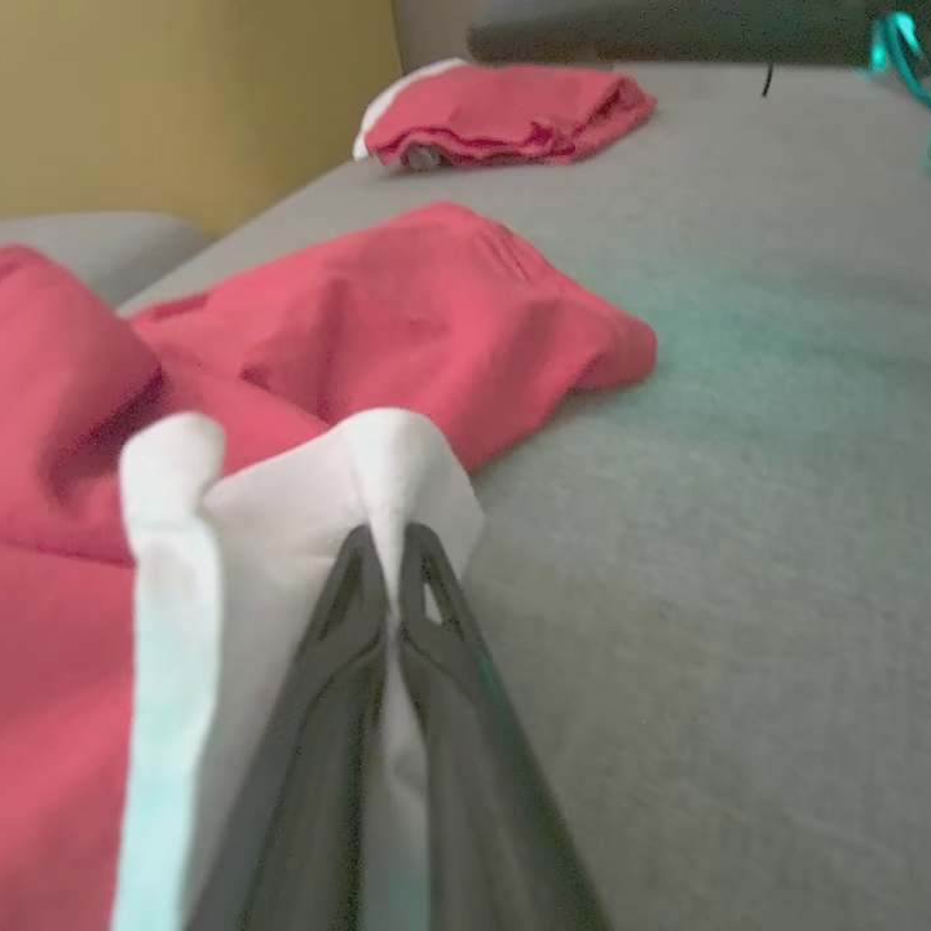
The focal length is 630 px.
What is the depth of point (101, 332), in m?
0.14
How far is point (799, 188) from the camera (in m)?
0.30
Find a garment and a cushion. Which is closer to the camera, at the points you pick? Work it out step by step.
Garment: at (472, 114), depth: about 39.1 cm
Cushion: at (839, 583), depth: about 14.7 cm
Compare the depths: 14.7 < 39.1
Closer to the camera: cushion
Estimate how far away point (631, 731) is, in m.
0.13
